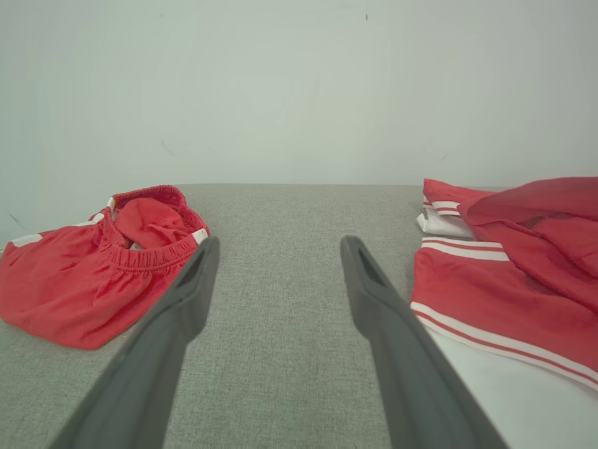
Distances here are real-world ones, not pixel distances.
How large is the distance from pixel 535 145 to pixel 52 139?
3.342ft

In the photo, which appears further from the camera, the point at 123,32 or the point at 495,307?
the point at 123,32

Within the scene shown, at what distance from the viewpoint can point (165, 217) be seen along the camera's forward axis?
337 millimetres

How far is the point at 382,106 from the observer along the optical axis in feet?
1.954

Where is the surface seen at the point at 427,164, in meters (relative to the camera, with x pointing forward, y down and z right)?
(0.647, -0.123, 0.266)

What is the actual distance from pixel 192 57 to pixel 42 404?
1.891 feet

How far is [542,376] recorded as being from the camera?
0.635ft

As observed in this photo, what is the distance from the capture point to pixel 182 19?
0.528m

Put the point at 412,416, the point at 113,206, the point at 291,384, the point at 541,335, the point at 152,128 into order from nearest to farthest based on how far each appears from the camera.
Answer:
the point at 412,416
the point at 291,384
the point at 541,335
the point at 113,206
the point at 152,128

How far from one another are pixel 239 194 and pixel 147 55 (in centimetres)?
35.4

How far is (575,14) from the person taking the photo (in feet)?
1.725

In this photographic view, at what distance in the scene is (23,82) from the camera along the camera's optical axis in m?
0.562

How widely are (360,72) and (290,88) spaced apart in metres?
0.131

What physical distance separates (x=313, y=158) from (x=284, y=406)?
522mm

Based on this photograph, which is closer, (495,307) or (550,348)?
(550,348)

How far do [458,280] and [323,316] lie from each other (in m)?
0.115

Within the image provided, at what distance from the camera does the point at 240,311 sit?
0.799 ft

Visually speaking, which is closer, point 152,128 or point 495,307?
point 495,307

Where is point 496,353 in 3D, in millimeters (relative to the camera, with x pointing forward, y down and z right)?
(210, 90, 137)

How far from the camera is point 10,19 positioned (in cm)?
51.4

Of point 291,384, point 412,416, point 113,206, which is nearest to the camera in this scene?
point 412,416

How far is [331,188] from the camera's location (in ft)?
1.538

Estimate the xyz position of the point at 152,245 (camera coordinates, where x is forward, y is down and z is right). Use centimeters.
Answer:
(27.7, 2.0, -14.1)
